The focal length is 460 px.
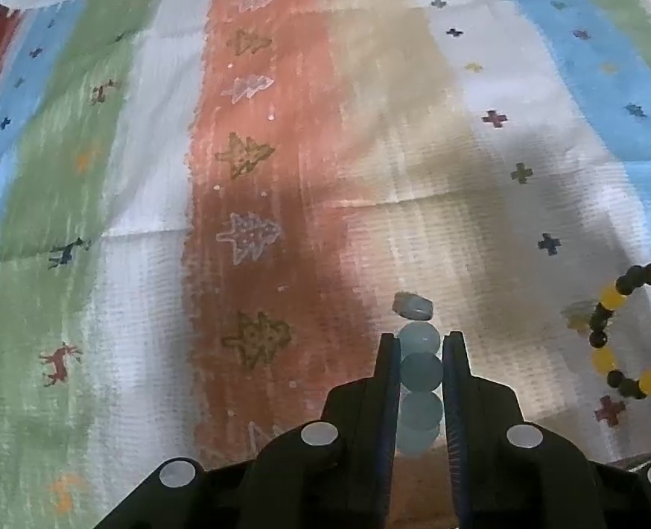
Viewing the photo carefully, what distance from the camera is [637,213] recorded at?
272 millimetres

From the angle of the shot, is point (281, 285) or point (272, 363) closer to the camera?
point (272, 363)

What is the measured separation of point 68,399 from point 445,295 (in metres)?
0.24

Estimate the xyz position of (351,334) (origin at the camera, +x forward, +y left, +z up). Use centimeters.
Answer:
(25.7, -1.4, -4.0)

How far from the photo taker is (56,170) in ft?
1.08

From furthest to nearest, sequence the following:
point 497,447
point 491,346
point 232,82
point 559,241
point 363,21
point 363,21
point 232,82
point 559,241
point 491,346
point 497,447

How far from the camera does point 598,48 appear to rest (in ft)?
1.18

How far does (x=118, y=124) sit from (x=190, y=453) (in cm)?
26.2

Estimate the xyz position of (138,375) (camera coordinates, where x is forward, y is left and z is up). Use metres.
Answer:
(0.250, 0.112, -0.065)

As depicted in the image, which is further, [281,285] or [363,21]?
[363,21]

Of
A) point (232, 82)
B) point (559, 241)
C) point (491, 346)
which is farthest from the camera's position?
point (232, 82)

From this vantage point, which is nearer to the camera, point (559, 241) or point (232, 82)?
point (559, 241)

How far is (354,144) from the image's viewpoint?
1.044ft

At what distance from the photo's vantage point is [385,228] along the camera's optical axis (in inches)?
11.27

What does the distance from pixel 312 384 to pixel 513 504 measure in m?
0.19

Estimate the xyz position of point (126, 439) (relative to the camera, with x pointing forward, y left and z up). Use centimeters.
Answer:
(23.4, 11.8, -9.9)

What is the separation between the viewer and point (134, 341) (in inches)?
10.24

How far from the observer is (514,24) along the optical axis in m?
0.38

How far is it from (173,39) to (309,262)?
0.907 ft

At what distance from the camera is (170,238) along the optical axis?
0.29 m

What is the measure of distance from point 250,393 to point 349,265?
96 mm

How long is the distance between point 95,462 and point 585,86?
0.47 metres

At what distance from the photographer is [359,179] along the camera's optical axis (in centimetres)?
30.5
